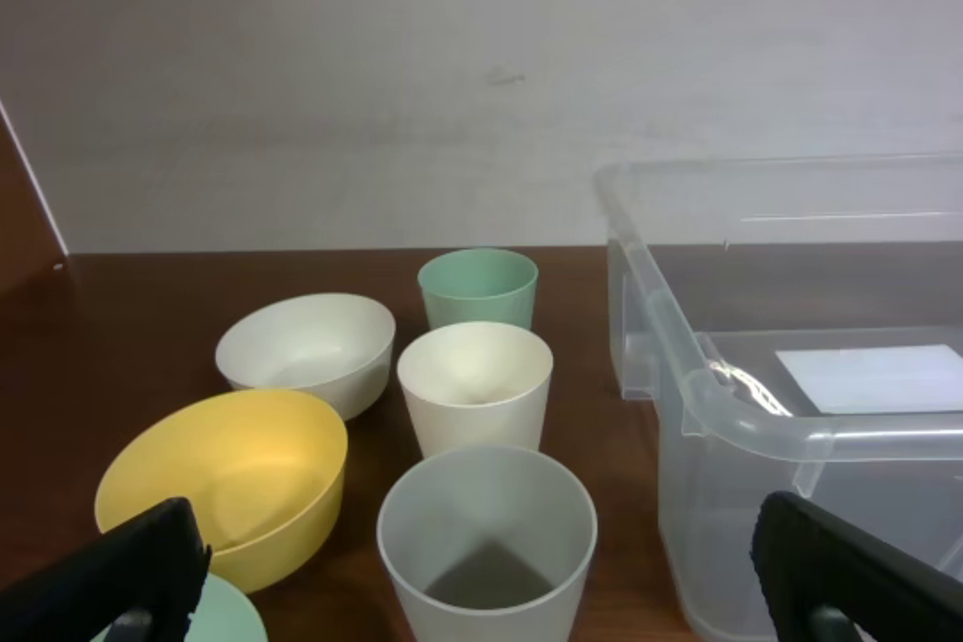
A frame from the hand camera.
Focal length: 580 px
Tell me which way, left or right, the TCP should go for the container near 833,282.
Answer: right
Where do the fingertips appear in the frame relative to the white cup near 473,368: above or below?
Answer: below
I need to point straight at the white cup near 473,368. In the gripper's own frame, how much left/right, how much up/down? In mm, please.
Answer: left: 7mm; down: 97mm
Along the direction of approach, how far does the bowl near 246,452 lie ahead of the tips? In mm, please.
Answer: 203mm
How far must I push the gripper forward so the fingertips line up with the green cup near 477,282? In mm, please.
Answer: 310mm
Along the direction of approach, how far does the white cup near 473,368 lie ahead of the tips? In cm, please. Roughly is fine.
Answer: 21cm
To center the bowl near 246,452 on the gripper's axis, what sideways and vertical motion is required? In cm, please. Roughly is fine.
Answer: left: 14cm; down: 15cm
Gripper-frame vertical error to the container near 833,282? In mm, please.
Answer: down: 87mm
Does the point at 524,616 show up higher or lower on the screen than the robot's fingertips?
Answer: lower
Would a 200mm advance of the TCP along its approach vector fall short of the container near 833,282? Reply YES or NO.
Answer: YES
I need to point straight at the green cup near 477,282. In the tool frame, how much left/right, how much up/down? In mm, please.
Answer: left: 7mm; down: 83mm
